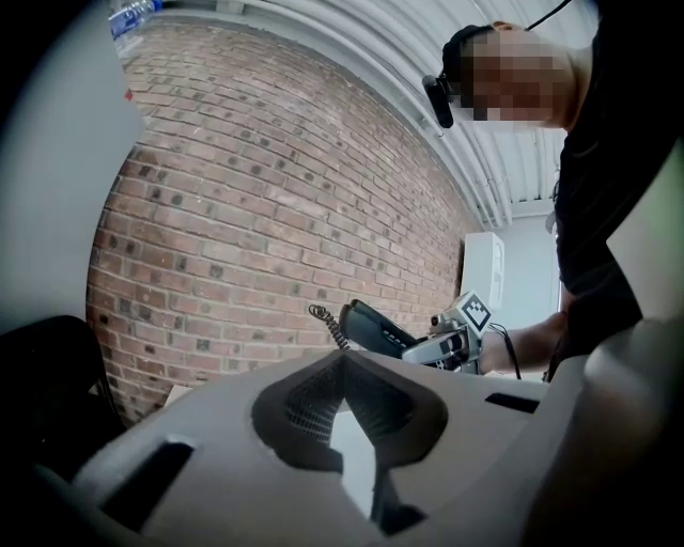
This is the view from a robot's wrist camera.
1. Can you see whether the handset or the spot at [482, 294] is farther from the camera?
The spot at [482, 294], it's more distant.
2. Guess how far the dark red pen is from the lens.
I can't find the dark red pen in this picture.
